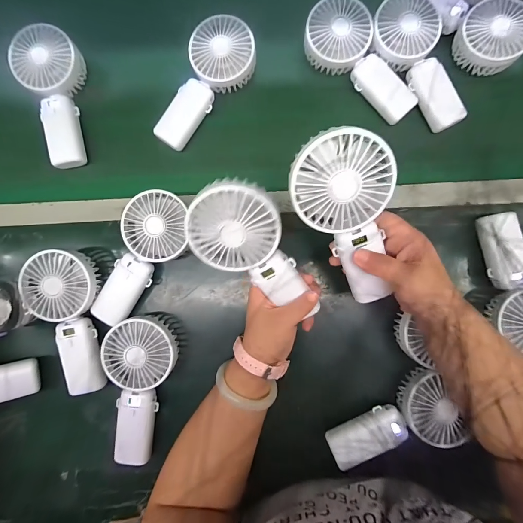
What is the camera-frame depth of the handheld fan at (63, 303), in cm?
37.7
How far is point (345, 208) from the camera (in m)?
0.261
